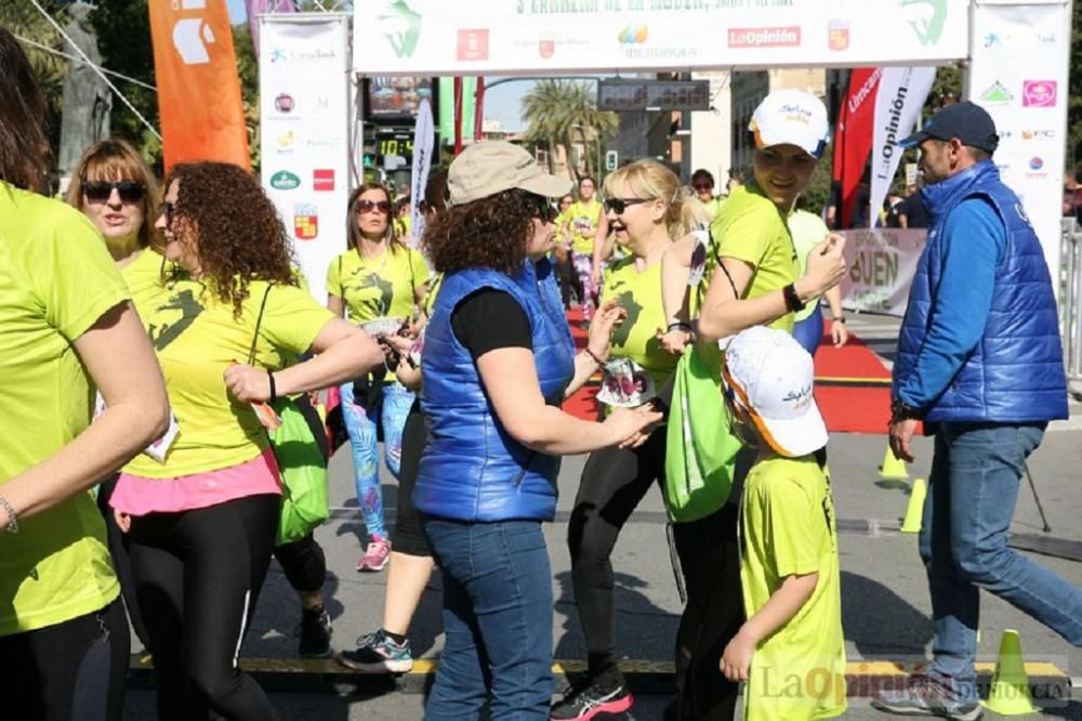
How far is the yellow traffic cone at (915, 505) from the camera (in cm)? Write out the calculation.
Opposite edges: (920, 478), (909, 533)
Physical size ≈ 30.2 cm
Apparent size = √((920 − 909)² + (533 − 478)²) = 56 px
Focal length ≈ 1320 px
Distance from the camera = focal length × physical size / apparent size = 1320 × 30.2 / 56 = 711.9 cm
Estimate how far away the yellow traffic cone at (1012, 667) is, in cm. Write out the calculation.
Opposite edges: (1006, 629), (1026, 714)
Physical size ≈ 30.0 cm
Apparent size = √((1026 − 1006)² + (714 − 629)²) = 87 px
Distance from the camera = focal length × physical size / apparent size = 1320 × 30.0 / 87 = 455.2 cm
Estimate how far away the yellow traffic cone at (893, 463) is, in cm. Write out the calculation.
Opposite edges: (889, 444), (889, 480)
Physical size ≈ 23.0 cm
Apparent size = 480 − 444 = 36 px
Distance from the camera = focal length × physical size / apparent size = 1320 × 23.0 / 36 = 843.3 cm
